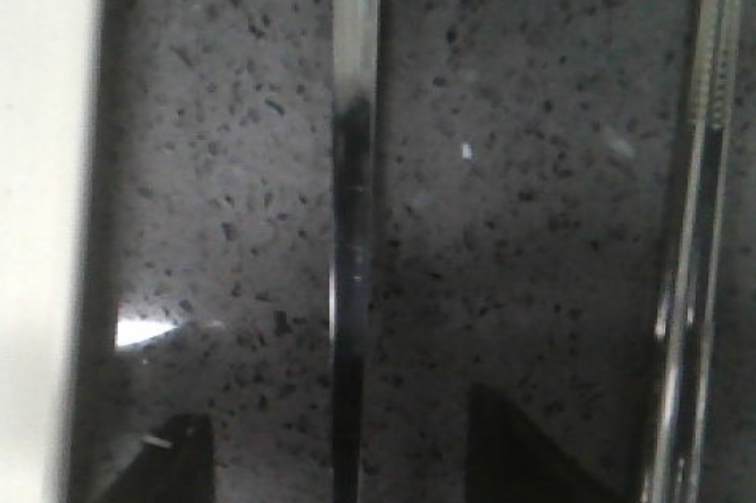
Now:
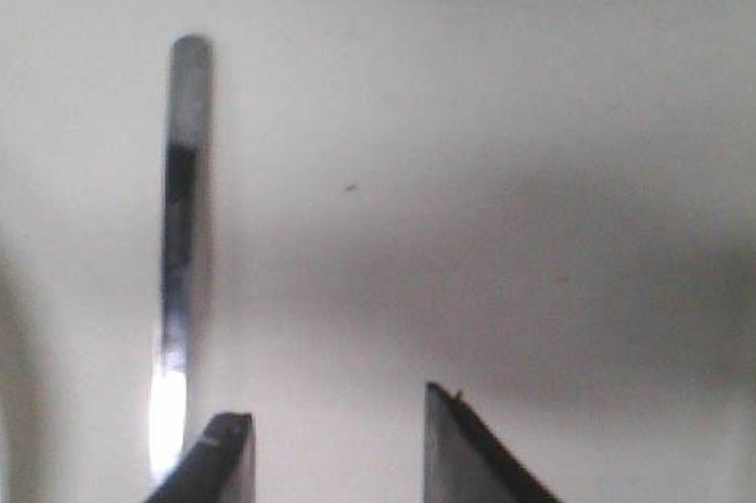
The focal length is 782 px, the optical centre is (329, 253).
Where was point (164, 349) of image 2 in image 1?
out of view
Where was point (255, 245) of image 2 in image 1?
out of view
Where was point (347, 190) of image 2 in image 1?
out of view
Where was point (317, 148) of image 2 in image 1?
out of view
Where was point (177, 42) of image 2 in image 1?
out of view
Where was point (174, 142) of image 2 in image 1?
out of view
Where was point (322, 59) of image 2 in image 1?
out of view
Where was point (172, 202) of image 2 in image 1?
out of view
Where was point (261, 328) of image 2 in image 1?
out of view
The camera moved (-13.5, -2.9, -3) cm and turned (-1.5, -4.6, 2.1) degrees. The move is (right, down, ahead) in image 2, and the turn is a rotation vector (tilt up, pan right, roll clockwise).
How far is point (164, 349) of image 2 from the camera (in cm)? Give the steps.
Match in image 1: out of view, so can't triangulate
Depth ≈ 18.8 cm
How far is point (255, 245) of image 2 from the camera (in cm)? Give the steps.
Match in image 1: out of view, so can't triangulate
Depth ≈ 18.4 cm
